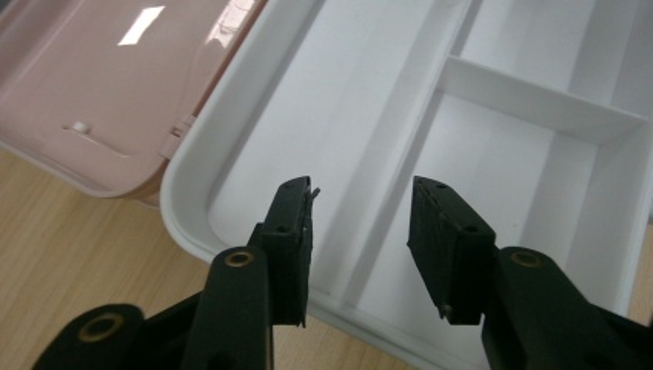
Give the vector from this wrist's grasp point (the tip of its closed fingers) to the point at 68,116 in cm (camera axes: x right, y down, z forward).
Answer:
(-15.7, -4.7, 7.6)

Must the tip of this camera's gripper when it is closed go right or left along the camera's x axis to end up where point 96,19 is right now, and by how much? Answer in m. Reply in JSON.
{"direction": "left", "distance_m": 0.152}

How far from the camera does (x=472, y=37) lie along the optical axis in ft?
0.673

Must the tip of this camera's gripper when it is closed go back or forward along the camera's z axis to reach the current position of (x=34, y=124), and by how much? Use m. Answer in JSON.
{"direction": "forward", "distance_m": 0.074}

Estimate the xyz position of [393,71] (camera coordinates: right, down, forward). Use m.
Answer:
(0.040, -0.068, 0.201)

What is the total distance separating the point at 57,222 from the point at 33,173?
5.3cm

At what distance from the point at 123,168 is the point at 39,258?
155 millimetres

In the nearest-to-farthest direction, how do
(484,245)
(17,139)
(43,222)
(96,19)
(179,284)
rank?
(484,245) < (17,139) < (96,19) < (179,284) < (43,222)

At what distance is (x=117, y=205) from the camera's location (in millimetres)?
264

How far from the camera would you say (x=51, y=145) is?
18.3 cm

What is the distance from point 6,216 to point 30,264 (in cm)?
4.8

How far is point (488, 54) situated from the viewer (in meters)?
0.203

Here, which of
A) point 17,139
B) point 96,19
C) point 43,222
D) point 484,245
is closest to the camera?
point 484,245

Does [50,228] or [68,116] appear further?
[50,228]

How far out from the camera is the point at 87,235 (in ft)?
0.847

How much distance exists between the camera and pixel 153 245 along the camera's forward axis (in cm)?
25.2

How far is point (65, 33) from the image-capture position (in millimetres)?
203

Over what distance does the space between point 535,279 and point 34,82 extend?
0.856 feet

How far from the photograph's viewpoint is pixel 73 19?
20.5 centimetres

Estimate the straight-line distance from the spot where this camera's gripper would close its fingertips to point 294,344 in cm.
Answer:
15.4

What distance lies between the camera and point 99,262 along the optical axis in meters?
0.251

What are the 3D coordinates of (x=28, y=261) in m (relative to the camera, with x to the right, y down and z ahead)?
(-0.230, 0.059, 0.256)

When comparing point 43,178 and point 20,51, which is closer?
point 20,51

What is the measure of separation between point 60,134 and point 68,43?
0.060 m

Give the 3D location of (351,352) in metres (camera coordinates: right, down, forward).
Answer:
(0.017, 0.111, 0.222)

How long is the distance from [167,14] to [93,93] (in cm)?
6.5

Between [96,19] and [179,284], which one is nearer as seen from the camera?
[96,19]
